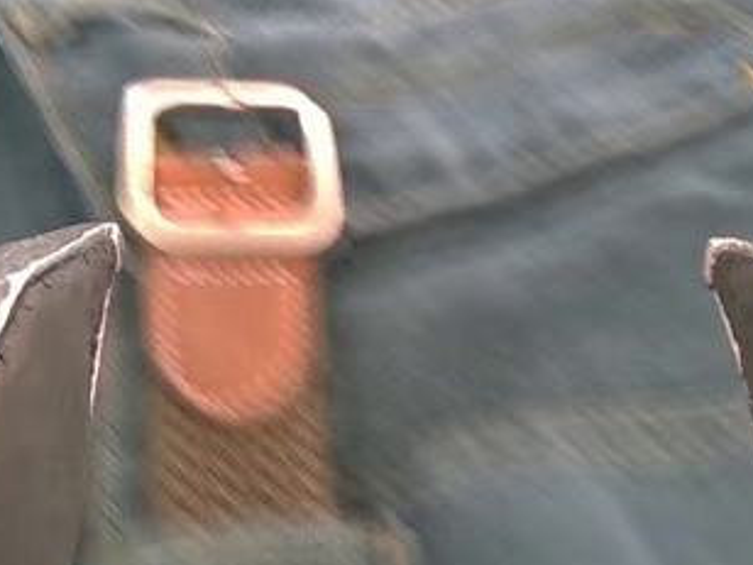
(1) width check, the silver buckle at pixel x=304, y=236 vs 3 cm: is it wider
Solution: yes
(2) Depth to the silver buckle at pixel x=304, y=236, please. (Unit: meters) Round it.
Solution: It's 0.20 m away.
